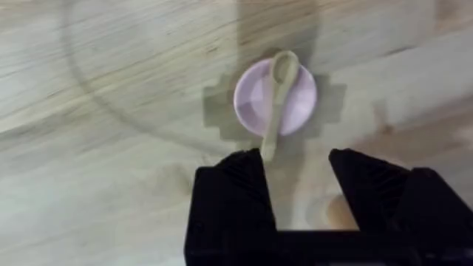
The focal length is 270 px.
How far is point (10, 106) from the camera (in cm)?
25.1
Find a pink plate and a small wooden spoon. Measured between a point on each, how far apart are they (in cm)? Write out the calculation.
Pink plate: pixel (253, 92), depth ~ 25.9 cm
Small wooden spoon: pixel (284, 63), depth ~ 24.0 cm
Offset across the image ~ 3.5 cm
Depth offset = 25.9 - 24.0 = 1.9 cm
Straight-line distance = sqrt(offset across the image**2 + depth offset**2) = sqrt(3.5**2 + 1.9**2) = 4.0 cm
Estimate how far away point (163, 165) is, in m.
0.292
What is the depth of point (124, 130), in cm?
27.0
